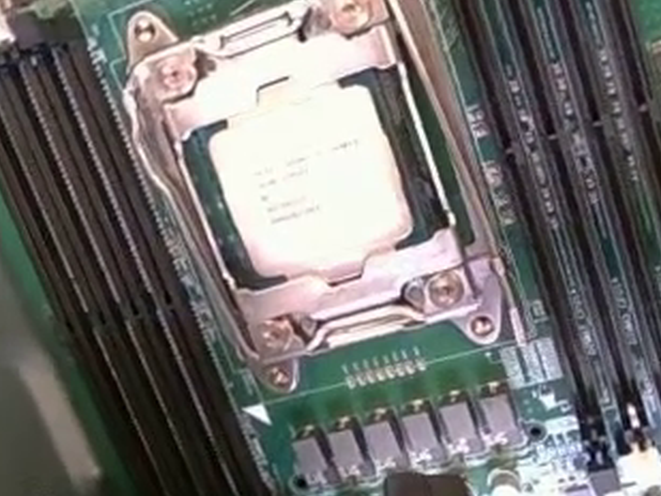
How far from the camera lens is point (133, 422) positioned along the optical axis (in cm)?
24.1

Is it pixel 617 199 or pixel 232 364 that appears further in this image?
pixel 232 364

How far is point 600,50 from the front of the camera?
0.607ft

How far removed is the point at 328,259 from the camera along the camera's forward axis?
8.21 inches

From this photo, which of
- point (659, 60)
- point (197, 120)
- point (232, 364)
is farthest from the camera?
point (232, 364)

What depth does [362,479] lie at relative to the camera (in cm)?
23.0

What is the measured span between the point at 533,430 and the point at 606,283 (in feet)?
0.15

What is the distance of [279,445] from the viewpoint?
0.768 feet

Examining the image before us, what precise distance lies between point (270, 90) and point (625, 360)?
108 mm

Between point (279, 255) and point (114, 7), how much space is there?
0.07m

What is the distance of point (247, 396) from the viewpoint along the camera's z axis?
232 millimetres

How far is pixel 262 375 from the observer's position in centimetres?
22.8

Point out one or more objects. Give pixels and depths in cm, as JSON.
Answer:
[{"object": "cpu", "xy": [313, 182], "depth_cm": 20.3}]

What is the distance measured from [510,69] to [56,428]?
0.16m

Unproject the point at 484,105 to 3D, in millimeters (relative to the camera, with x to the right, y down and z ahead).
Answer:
(35, -33, 193)

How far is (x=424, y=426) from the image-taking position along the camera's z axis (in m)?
0.22

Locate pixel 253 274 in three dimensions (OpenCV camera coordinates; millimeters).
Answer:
(-20, 7, 217)

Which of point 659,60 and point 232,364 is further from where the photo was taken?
point 232,364
